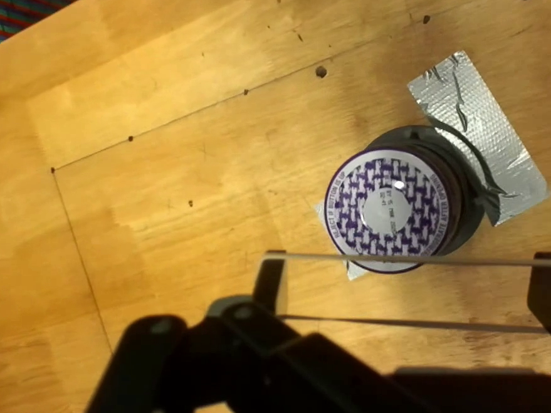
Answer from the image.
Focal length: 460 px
Please compute the straight-line distance between the point at 210,26 and the jar near 388,212. Tell me briefly.
That's roughly 26.8 cm.

Quick sanity check: the jar near 388,212 more than 55 cm out from the camera? Answer yes or no.
no

Tell me how far into the scene the point at 351,133 sits, measured from the camera. Tell me briefly.
Somewhere near 36.6 cm.

Find the real distance, not the image one, between the point at 192,165 and the point at 319,296. Tell me briefly.
It's about 16.5 cm.

How far is the point at 192,165 from where the picture was taken? Tell me briefly.
Depth: 43.0 cm.

depth from camera for the point at 406,256
Tell me briefly.
21.9 cm or so.

